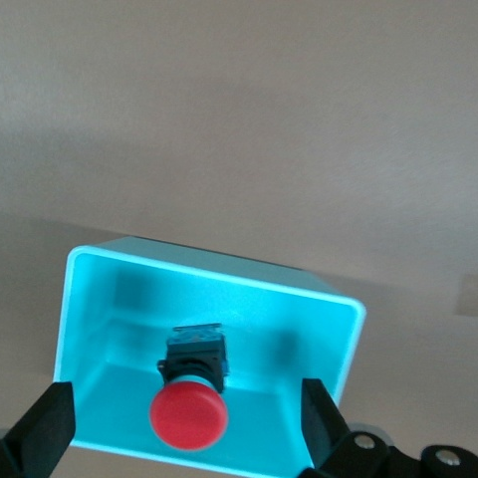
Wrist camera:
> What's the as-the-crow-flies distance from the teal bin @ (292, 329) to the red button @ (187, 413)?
10.4 centimeters.
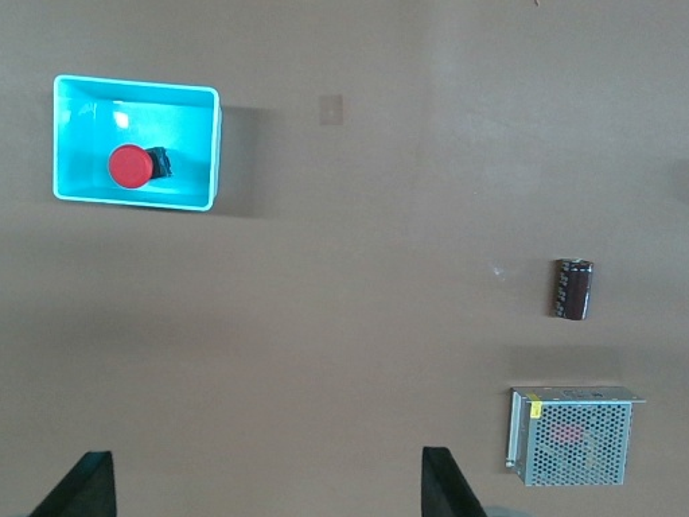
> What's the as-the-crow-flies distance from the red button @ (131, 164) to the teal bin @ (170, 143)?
8.5 centimeters.
